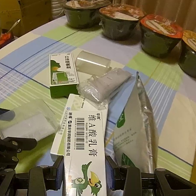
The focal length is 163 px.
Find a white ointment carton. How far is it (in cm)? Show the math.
Pixel: (85, 144)
Edges: (63, 157), (104, 157)
Size in the image = 104 - 63 = 41 px
Real size ≈ 3.4 cm
Distance from the camera = focal length × real size / size in the image = 163 × 3.4 / 41 = 13.5 cm
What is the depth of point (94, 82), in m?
0.282
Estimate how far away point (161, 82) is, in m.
0.357
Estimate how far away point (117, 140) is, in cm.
21.5
